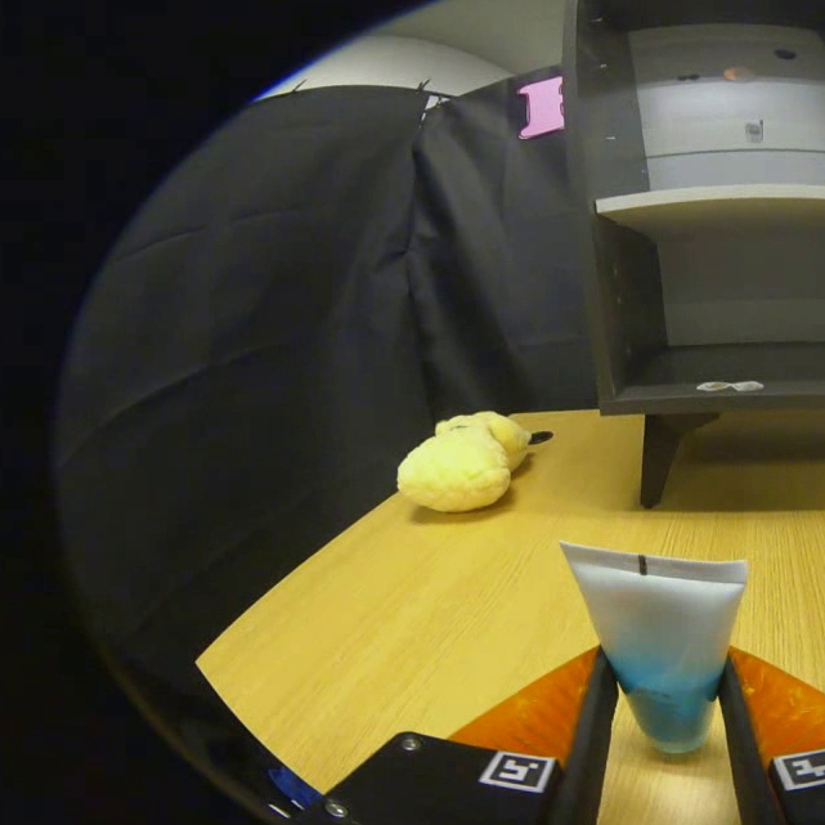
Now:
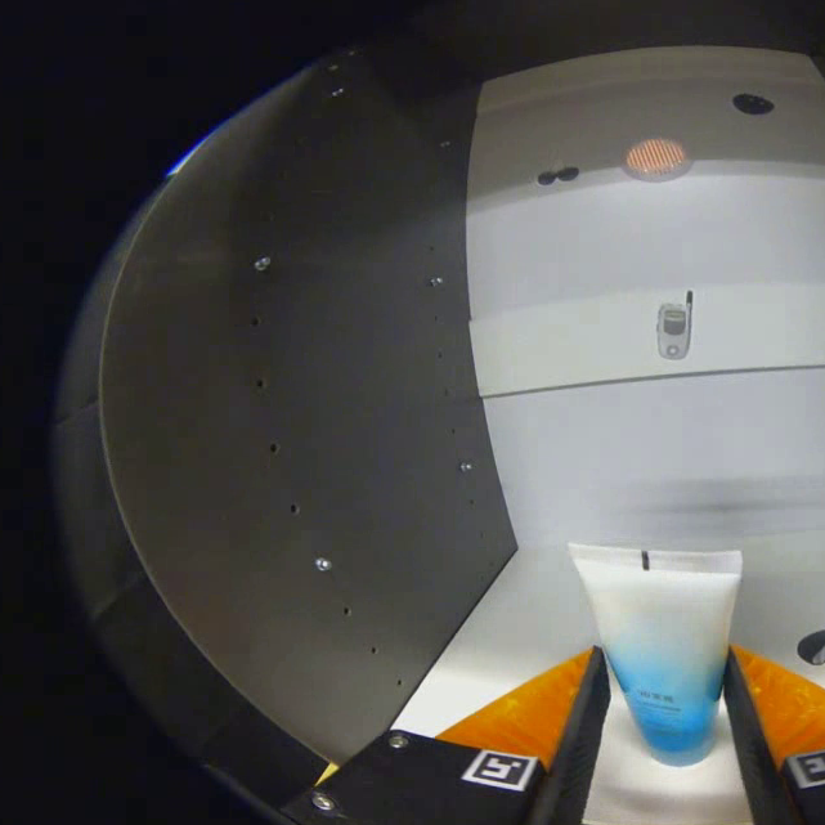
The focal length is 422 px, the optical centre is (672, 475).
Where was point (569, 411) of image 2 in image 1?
[701, 167]
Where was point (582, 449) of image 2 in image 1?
[707, 184]
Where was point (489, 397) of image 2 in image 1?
[654, 162]
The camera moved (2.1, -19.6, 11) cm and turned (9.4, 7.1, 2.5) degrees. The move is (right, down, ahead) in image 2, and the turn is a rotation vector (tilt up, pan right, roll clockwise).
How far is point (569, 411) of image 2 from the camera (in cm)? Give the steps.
In image 1: (701, 167)
Lens distortion: too large to triangulate
Depth by eye ~ 16.9 cm
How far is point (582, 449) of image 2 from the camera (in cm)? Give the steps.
In image 1: (707, 184)
Lens distortion: too large to triangulate
Depth by eye ~ 17.5 cm
